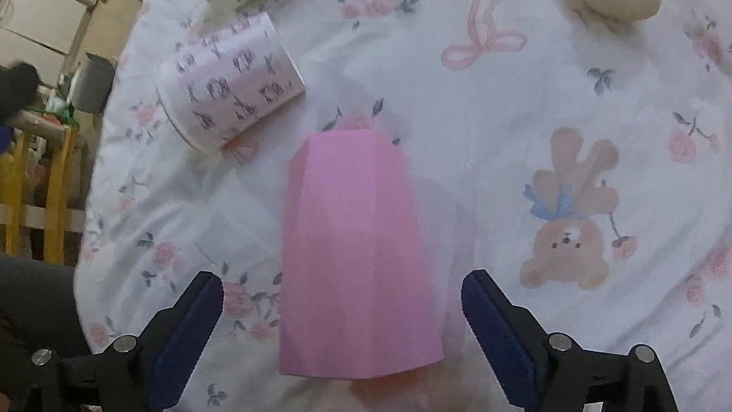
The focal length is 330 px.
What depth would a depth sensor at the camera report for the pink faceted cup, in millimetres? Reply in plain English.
Somewhere near 114 mm.
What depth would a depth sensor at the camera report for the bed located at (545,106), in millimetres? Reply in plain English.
Somewhere near 145 mm.
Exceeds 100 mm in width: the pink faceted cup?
Nope.
